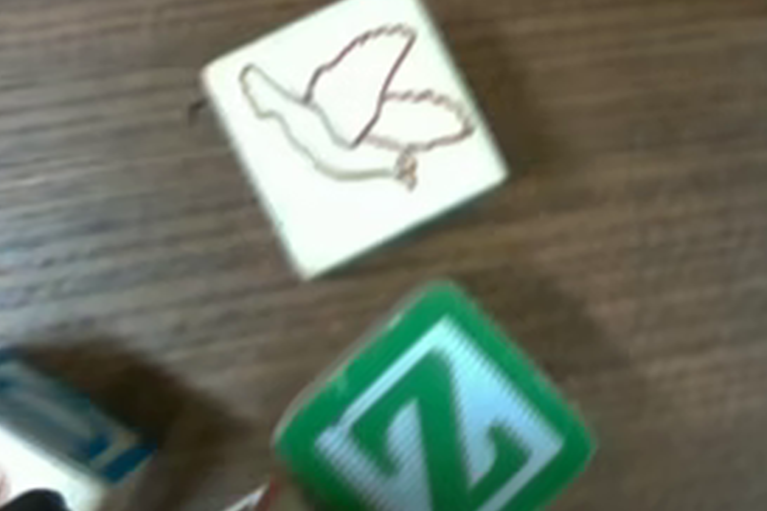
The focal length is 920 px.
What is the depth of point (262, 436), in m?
0.14
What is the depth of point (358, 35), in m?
0.12
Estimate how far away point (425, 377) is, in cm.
11.3
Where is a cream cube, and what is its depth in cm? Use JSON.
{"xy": [346, 110], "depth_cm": 11.5}
